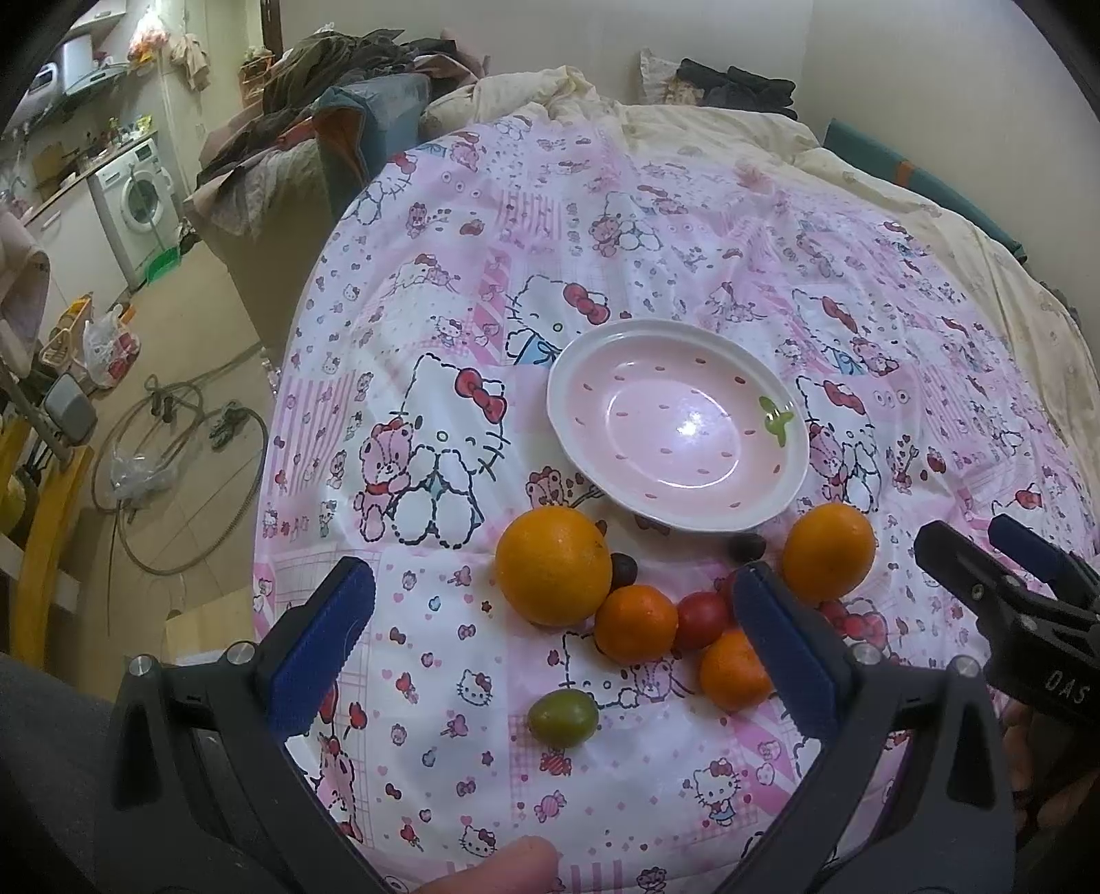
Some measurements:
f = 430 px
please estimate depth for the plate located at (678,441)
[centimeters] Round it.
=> 30 centimeters
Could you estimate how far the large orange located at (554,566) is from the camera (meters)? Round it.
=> 0.19 meters
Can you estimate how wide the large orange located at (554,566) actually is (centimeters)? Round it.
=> 6 centimeters
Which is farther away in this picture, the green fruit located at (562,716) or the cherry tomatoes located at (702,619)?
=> The cherry tomatoes
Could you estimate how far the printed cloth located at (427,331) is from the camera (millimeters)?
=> 304 millimeters
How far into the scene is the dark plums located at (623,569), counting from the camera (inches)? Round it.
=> 9 inches
